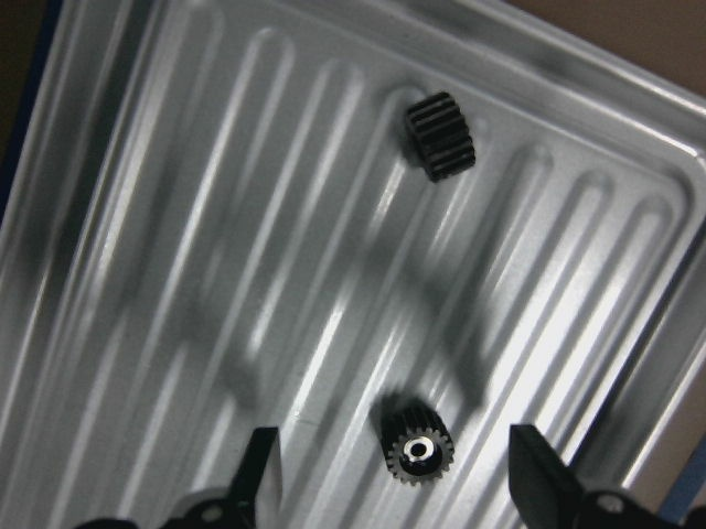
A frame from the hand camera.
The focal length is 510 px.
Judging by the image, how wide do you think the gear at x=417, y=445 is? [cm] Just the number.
2.0

